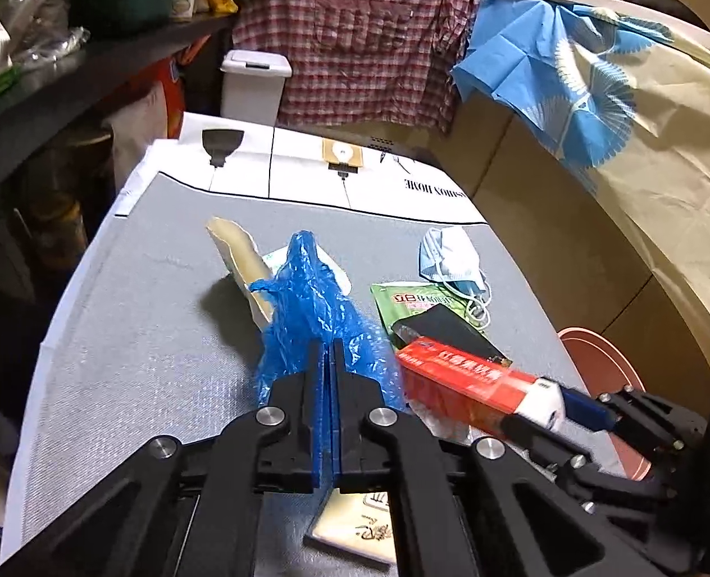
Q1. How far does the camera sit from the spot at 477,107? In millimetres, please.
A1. 964 mm.

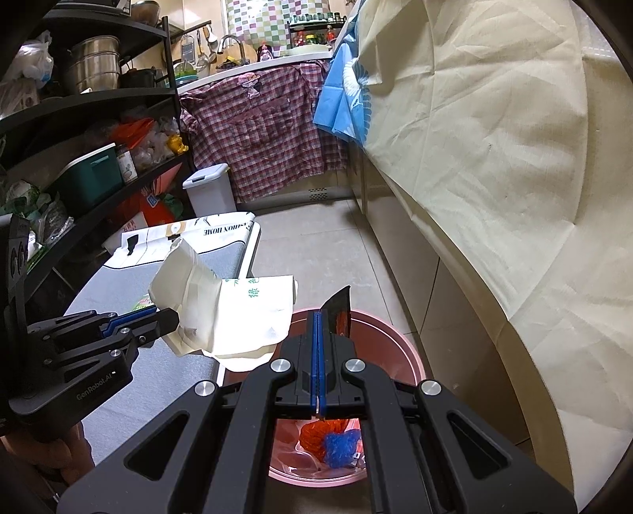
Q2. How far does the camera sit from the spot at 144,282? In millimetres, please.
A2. 407 mm.

